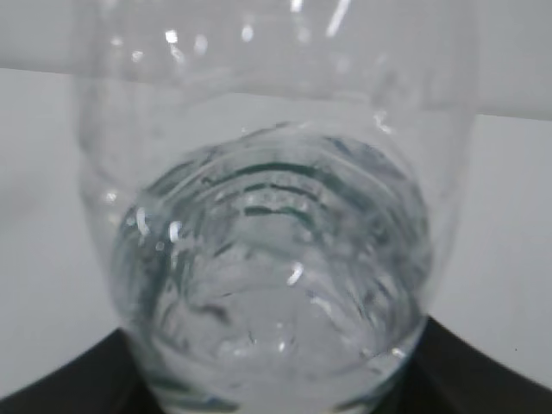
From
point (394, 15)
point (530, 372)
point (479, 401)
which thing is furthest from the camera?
point (394, 15)

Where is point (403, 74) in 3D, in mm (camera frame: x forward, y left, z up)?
(394, -116, 108)

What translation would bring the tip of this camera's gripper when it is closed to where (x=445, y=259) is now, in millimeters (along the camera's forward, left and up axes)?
(157, -111, -19)

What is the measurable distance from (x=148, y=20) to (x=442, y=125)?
294 mm

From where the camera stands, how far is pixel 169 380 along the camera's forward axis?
0.09 metres

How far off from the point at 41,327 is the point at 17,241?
83 mm

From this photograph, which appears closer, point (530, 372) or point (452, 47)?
point (530, 372)

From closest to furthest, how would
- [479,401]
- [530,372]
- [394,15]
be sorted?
[479,401]
[530,372]
[394,15]

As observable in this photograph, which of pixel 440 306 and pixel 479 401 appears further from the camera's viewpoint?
pixel 440 306

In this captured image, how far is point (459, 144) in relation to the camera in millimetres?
383

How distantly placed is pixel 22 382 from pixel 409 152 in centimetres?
32.1

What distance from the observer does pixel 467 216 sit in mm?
311

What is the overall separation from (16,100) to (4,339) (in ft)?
1.05

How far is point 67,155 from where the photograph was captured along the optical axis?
384mm

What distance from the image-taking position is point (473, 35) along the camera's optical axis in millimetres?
389

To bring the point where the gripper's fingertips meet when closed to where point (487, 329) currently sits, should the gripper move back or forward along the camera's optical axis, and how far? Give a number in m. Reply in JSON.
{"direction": "forward", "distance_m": 0.117}

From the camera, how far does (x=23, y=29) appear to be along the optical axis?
1.621ft

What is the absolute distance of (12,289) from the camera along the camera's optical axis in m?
0.27

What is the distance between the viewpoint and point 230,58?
0.41 m

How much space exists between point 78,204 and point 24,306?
0.308 ft

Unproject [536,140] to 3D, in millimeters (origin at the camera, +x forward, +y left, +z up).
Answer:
(388, -234, 47)

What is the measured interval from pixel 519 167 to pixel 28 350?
14.75 inches

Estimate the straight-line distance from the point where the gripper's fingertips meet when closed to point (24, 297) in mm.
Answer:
213

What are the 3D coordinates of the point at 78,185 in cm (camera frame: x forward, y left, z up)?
(34.9, 16.3, 0.5)

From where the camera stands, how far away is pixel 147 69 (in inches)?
16.35

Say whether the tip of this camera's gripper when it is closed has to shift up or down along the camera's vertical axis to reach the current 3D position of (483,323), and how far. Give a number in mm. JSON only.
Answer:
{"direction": "down", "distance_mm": 49}

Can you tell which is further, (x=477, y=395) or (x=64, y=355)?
(x=64, y=355)
